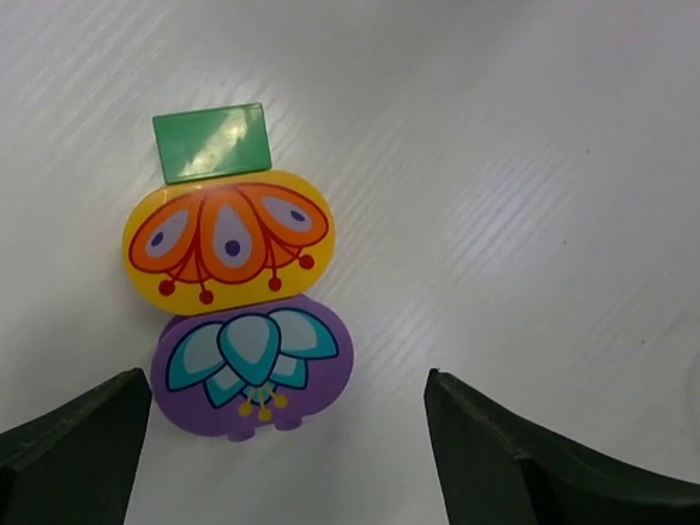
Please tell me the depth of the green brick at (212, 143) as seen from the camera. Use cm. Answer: 15.9
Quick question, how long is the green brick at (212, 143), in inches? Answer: 1.2
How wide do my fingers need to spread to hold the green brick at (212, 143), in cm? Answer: 1.9
